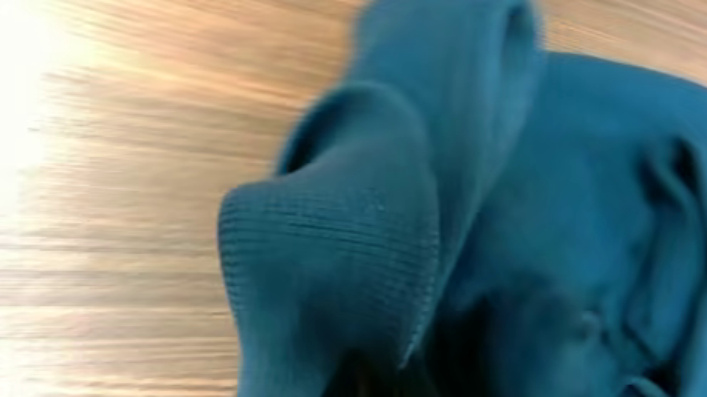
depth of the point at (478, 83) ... 227 mm.
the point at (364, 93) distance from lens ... 212 mm.
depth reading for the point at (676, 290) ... 270 mm.
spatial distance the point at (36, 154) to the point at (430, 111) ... 157 mm.
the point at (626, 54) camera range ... 283 mm.
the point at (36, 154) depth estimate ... 198 mm.
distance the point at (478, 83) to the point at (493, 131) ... 26 mm.
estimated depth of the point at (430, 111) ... 216 mm.
